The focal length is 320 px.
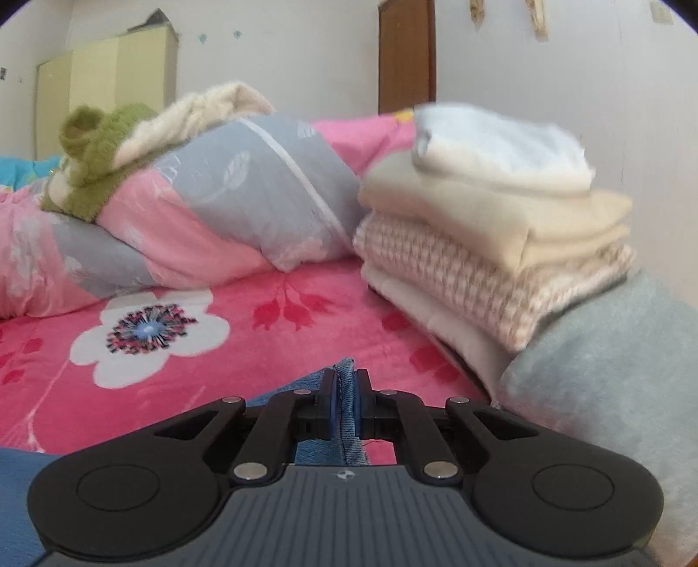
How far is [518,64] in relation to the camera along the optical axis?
3.336 feet

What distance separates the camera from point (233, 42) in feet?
5.88

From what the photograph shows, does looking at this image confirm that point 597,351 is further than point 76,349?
No

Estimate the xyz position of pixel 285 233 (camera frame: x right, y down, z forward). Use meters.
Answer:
(-0.088, -0.099, 0.482)

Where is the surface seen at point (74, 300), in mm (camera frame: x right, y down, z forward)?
(-449, 3, 406)

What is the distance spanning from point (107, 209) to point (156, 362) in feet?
0.88

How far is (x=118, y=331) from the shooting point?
380mm

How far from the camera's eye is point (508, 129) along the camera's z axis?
0.26 meters

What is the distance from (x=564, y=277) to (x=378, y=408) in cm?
19.9

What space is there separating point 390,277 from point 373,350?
0.291ft

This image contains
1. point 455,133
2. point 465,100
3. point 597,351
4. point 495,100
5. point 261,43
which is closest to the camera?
point 597,351

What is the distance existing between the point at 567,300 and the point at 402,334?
0.701ft

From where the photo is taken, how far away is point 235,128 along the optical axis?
0.44m

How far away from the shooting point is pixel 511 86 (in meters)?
1.10

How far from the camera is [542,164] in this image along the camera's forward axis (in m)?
0.22

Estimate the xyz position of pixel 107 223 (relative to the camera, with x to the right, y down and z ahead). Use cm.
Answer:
(-36.9, -11.8, 40.0)

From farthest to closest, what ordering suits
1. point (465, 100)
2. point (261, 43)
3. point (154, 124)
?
point (261, 43)
point (465, 100)
point (154, 124)

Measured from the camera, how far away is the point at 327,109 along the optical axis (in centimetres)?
226.6

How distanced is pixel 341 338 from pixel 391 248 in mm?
120

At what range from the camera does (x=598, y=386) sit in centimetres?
15.2

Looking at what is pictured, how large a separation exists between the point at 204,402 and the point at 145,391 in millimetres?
72

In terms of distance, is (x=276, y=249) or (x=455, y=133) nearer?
(x=455, y=133)

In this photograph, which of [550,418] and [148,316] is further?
[148,316]
